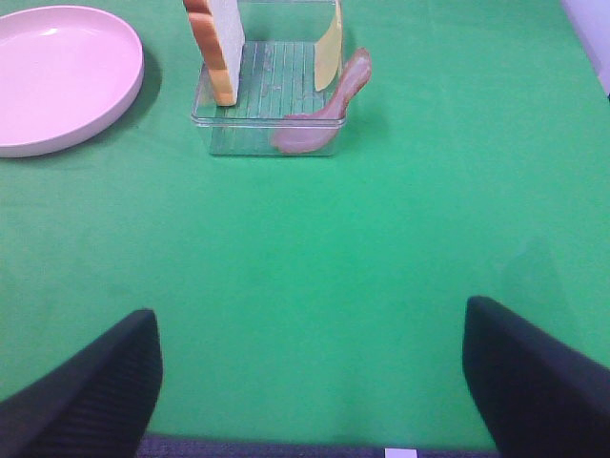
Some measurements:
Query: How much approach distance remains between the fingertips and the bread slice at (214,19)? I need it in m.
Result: 0.331 m
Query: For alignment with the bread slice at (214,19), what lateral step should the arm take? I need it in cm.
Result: 6.8 cm left
